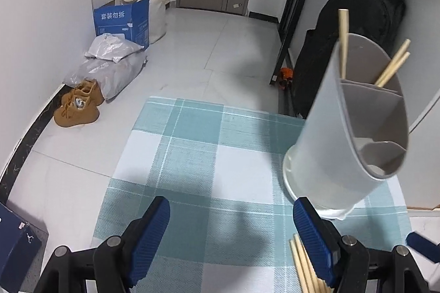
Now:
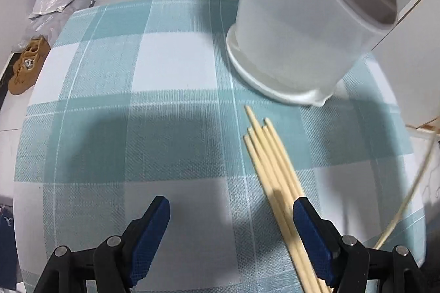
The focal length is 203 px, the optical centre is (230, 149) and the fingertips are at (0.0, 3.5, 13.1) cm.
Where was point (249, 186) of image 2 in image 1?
[288, 274]
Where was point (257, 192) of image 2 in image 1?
[293, 277]
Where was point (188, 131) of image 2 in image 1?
[251, 233]
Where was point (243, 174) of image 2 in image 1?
[285, 265]
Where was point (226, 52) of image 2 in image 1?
[281, 173]
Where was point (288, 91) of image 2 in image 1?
[321, 210]
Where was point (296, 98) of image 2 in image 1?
[324, 213]
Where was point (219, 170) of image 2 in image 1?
[269, 262]
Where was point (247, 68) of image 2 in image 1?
[294, 190]
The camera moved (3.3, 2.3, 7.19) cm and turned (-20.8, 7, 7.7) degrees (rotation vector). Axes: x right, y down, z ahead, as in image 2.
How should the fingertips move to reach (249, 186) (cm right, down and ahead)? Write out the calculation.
In image 1: (288, 274)
Lens distortion: too large to triangulate
Depth by eye ≈ 13.8 cm
Right of the camera = (x - centre x) * depth / focal length = (249 - 230) * 13.8 / 203 = 1.3 cm
Down from the camera = (y - centre y) * depth / focal length = (186 - 149) * 13.8 / 203 = 2.5 cm
From the fingertips = (right, down, depth) - fingertips = (1.3, 2.5, 13.8) - (0.0, 3.5, 13.1) = (1.3, -1.0, 0.7) cm
Between the fingers? maybe
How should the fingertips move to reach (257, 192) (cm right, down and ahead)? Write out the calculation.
In image 1: (293, 277)
Lens distortion: too large to triangulate
Depth by eye ≈ 13.7 cm
Right of the camera = (x - centre x) * depth / focal length = (257 - 230) * 13.7 / 203 = 1.8 cm
Down from the camera = (y - centre y) * depth / focal length = (192 - 149) * 13.7 / 203 = 2.9 cm
From the fingertips = (right, down, depth) - fingertips = (1.8, 2.9, 13.7) - (0.0, 3.5, 13.1) = (1.8, -0.6, 0.6) cm
Between the fingers? maybe
